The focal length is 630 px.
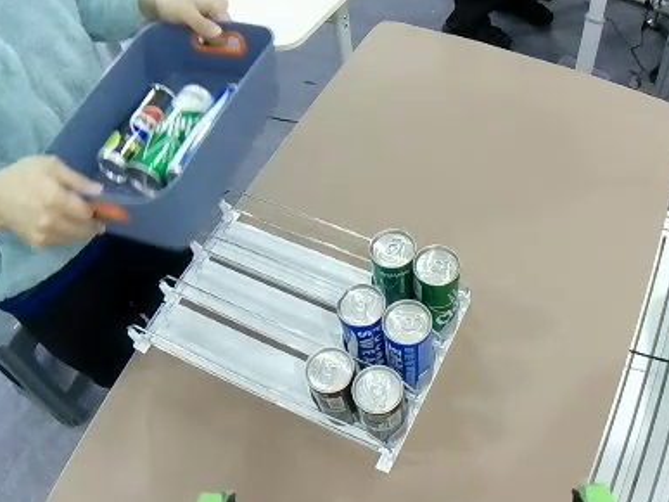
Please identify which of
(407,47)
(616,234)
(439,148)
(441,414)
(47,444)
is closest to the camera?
(441,414)

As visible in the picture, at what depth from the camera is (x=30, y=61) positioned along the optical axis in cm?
69.2

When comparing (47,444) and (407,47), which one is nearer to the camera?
(407,47)

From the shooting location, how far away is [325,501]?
0.672 m

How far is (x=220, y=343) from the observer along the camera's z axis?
2.612ft

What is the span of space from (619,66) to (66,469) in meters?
2.441

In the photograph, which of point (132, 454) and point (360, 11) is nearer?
point (132, 454)

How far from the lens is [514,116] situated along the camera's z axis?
96.4cm

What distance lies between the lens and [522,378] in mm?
723

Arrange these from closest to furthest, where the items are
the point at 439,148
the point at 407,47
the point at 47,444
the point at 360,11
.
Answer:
the point at 439,148
the point at 407,47
the point at 47,444
the point at 360,11

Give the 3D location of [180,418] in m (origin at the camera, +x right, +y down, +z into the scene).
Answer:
(-0.197, 0.206, 0.750)

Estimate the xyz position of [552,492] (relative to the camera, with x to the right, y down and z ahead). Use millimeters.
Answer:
(245, 274, 640)

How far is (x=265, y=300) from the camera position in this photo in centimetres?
82.2

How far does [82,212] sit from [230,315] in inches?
10.70

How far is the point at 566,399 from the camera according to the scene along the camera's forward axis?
700mm

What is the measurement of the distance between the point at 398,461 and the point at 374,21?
232.3 centimetres

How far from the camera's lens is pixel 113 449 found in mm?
737

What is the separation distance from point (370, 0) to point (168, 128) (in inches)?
89.70

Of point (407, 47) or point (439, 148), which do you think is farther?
point (407, 47)

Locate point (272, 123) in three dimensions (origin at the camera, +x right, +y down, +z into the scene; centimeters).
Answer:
(-24.3, -48.7, 235.0)

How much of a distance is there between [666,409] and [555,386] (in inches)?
9.55

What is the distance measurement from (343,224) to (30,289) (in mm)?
473

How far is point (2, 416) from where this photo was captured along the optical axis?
5.760 feet
